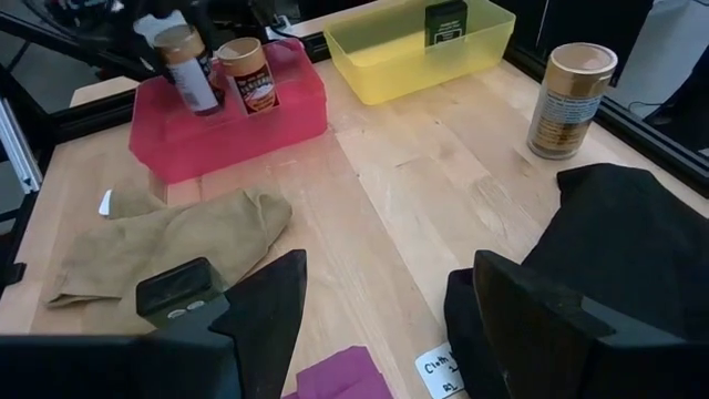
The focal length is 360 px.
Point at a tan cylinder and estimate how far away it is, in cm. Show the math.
Position in the image: (582, 64)
Edges: (541, 88), (595, 111)
Size in the image = sqrt((595 - 541)**2 + (111 - 88)**2) = 59 px
Actual size ~ 6.0 cm
Depth = focal length * actual size / size in the image = 360 * 6.0 / 59 = 36.6 cm
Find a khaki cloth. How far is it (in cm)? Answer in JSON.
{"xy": [225, 228], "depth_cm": 36.6}
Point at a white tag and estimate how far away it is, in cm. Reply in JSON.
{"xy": [437, 366], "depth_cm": 28.7}
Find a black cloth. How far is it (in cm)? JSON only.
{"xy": [622, 248], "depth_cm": 29.0}
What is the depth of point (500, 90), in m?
0.517
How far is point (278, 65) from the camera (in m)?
0.606
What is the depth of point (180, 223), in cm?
37.0
